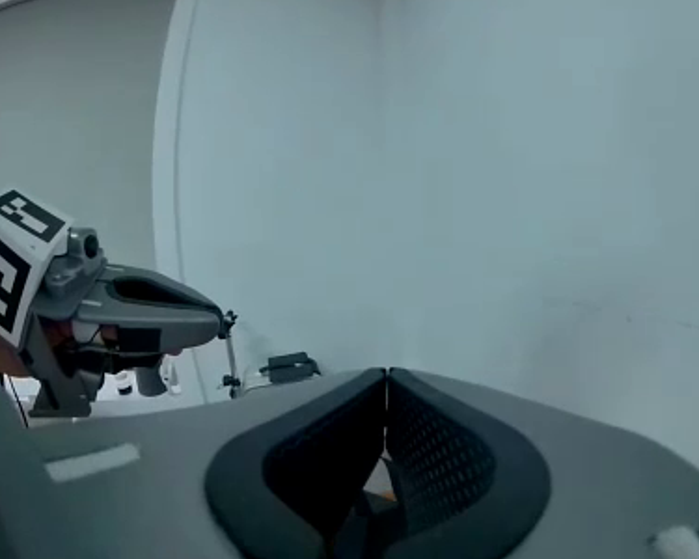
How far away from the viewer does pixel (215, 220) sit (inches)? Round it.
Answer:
approximately 48 in
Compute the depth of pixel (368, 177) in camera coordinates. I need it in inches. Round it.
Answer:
approximately 52 in
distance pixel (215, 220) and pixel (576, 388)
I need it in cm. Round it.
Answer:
approximately 143 cm
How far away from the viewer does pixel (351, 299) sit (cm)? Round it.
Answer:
approximately 142 cm
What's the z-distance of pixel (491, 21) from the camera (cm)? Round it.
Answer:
approximately 59 cm
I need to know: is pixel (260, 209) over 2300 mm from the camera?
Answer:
no
